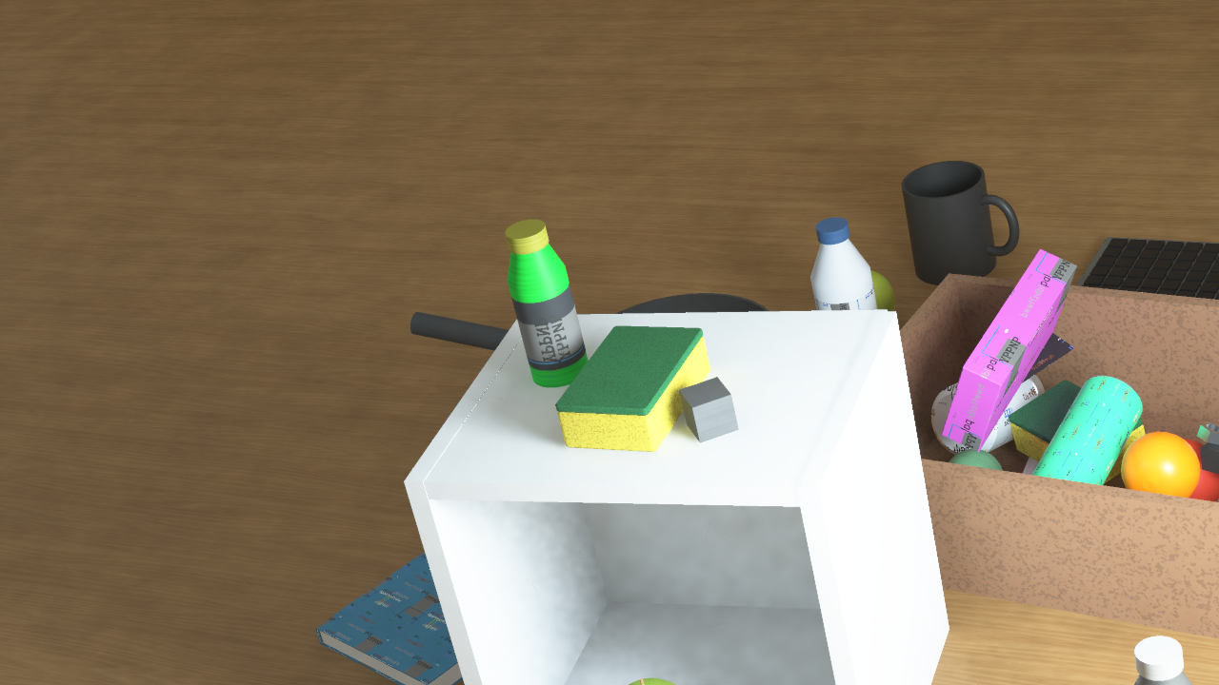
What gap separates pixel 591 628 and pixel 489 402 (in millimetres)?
290

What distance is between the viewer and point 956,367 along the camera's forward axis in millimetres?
2101

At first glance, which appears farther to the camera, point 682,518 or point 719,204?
point 719,204

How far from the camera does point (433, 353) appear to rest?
2427 millimetres

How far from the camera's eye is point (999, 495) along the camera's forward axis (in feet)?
5.90

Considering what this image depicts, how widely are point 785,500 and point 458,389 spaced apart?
866 mm

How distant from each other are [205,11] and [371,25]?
357mm

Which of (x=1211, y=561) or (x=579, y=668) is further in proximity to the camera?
(x=579, y=668)

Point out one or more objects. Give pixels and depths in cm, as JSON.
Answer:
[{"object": "box", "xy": [1008, 350], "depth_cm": 188.7}, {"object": "sponge", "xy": [632, 388], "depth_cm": 160.3}]

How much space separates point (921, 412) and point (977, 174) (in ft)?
1.22

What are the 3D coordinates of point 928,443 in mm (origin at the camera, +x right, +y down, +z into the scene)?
(288, 92, 2067)

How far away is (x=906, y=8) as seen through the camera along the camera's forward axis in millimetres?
2989

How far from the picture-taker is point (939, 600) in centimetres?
180.7

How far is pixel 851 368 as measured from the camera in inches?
64.41

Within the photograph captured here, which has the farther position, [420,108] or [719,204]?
[420,108]

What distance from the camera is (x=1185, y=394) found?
2.01 m

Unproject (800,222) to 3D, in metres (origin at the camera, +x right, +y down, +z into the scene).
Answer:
(0.210, -0.133, 2.516)

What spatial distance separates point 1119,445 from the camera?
185.8 cm
